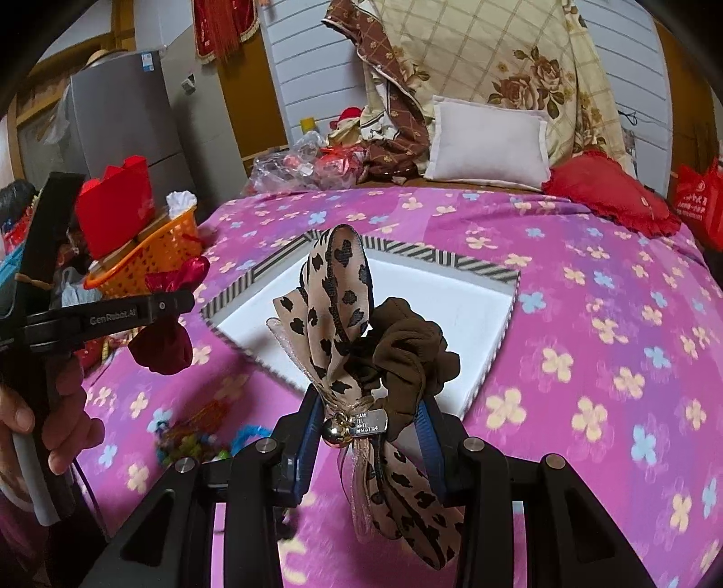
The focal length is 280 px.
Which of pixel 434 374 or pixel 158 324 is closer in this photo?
pixel 434 374

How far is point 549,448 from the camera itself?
0.166 m

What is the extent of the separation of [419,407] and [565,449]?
6.28 inches

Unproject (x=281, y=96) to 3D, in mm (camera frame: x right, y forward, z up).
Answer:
(-387, 955, 1063)

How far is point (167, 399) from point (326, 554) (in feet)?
0.843

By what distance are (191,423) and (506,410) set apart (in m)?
0.301

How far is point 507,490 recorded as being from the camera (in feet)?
0.177

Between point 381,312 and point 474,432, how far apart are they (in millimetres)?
134

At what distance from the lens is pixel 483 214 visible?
0.438 m

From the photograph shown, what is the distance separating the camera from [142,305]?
126 mm

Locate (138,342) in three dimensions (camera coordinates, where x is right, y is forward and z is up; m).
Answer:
(-0.165, 0.155, -0.015)

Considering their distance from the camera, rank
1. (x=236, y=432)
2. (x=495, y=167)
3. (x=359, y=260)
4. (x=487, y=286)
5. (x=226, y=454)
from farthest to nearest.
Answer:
(x=495, y=167)
(x=487, y=286)
(x=236, y=432)
(x=226, y=454)
(x=359, y=260)

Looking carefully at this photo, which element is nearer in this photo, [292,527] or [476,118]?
[292,527]

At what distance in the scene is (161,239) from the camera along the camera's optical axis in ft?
1.546

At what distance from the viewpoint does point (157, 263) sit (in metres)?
0.479

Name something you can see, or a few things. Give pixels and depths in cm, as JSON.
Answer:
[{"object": "leopard scrunchie", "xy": [334, 312], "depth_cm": 11.2}]

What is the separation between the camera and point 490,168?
0.690 m

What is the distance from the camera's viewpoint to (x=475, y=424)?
199 millimetres
